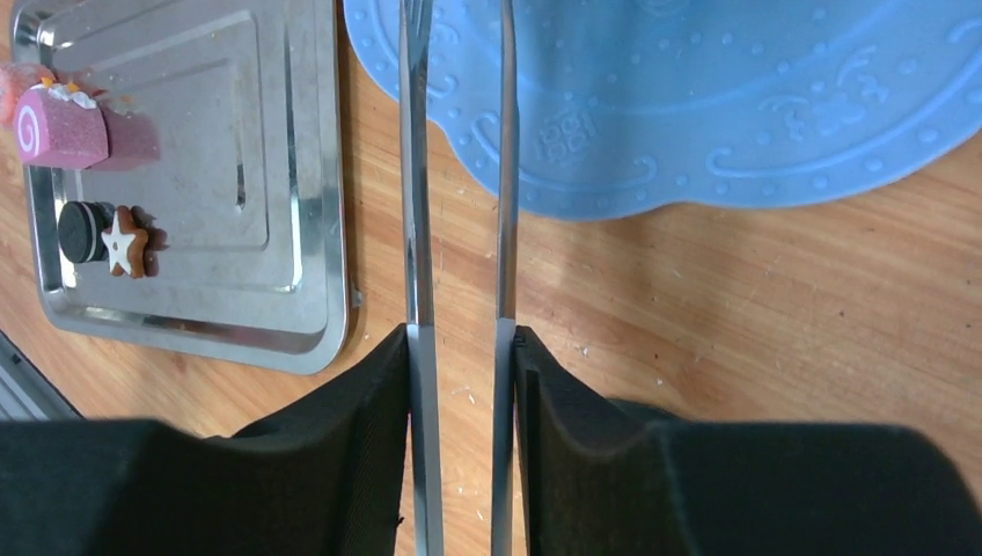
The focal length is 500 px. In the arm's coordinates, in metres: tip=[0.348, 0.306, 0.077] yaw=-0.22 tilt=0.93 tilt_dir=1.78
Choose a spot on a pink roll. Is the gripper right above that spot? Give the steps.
Pink roll: at (59, 124)
Where the gripper would land: (545, 316)
Offset right in the image ≈ -0.325 m
Offset up in the image ≈ 0.108 m
Image right, in the arm's axes = (cos(yaw), sin(yaw)) = (cos(-0.22), sin(-0.22)) = (0.976, -0.218)
Image up, in the arm's axes = (-sin(yaw), cos(yaw)) = (0.218, 0.976)
Move = offset right × image right + offset up × image up = -0.325 × (0.976, -0.218) + 0.108 × (0.218, 0.976) = (-0.294, 0.176) m
Goal = tip + move = (0.348, 0.306) + (-0.294, 0.176) = (0.054, 0.482) m
Length of the move = √((-0.294)² + 0.176²) = 0.343 m
Lined up (within 0.02 m)? 0.343 ≥ 0.02, so no
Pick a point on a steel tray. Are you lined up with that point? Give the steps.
Steel tray: at (215, 68)
Where the gripper would land: (545, 316)
Offset right in the image ≈ -0.205 m
Offset up in the image ≈ 0.132 m
Image right, in the arm's axes = (cos(yaw), sin(yaw)) = (cos(-0.22), sin(-0.22)) = (0.976, -0.218)
Image up, in the arm's axes = (-sin(yaw), cos(yaw)) = (0.218, 0.976)
Move = offset right × image right + offset up × image up = -0.205 × (0.976, -0.218) + 0.132 × (0.218, 0.976) = (-0.171, 0.174) m
Goal = tip + move = (0.348, 0.306) + (-0.171, 0.174) = (0.177, 0.480) m
Length of the move = √((-0.171)² + 0.174²) = 0.244 m
Lined up (within 0.02 m)? 0.244 ≥ 0.02, so no
